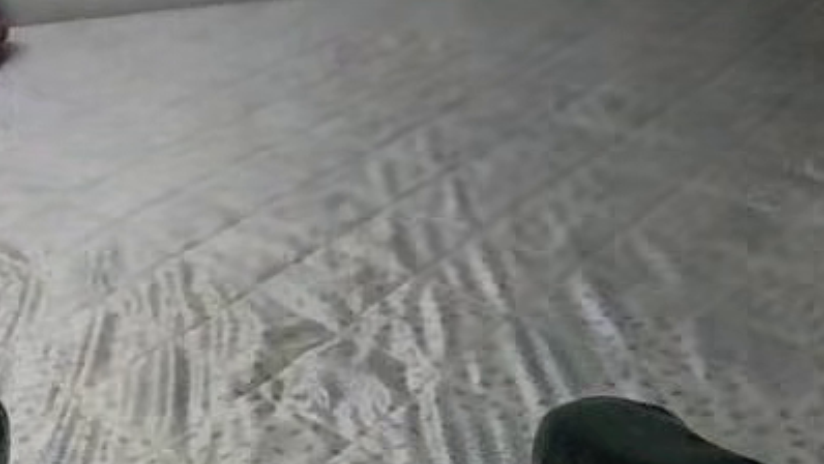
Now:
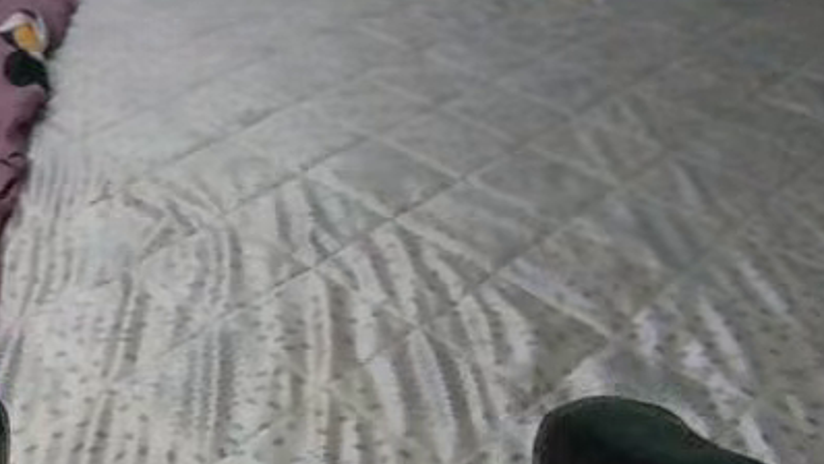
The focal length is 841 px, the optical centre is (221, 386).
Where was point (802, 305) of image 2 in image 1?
[517, 289]
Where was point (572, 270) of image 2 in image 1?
[318, 280]
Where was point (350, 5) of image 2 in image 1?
[204, 78]
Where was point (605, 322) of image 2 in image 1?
[335, 320]
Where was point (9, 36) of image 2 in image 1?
out of view
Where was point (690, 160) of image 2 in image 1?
[463, 177]
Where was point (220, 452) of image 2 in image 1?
out of view
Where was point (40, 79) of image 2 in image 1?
out of view
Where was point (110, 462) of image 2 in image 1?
out of view
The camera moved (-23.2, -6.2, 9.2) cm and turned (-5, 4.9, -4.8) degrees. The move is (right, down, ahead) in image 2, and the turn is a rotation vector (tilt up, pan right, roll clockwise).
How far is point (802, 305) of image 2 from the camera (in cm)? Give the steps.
Same point in image 1: (517, 289)
Lens distortion: small
Without the rotation = (517, 289) rotated by (5, -4.9, 4.8) degrees = (451, 239)
Shift in x = 451 − 802 = -351 px
Pixels from centre = 451 − 221 = 230 px
Depth = (focal length × move right − pixels from centre × move ahead) ÷ shift = (841 × (-23.2) − 230 × 9.2) ÷ (-351) = (-19511.2 − 2116) ÷ (-351) = -21627.2 ÷ (-351) = 61.6 cm
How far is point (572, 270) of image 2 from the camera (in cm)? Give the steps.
Same point in image 1: (318, 280)
Lens distortion: small
Without the rotation = (318, 280) rotated by (5, -4.9, 4.8) degrees = (258, 211)
Shift in x = 258 − 572 = -314 px
Pixels from centre = 258 − 221 = 37 px
Depth = (focal length × move right − pixels from centre × move ahead) ÷ shift = (841 × (-23.2) − 37 × 9.2) ÷ (-314) = (-19511.2 − 340.4) ÷ (-314) = -19851.6 ÷ (-314) = 63.2 cm
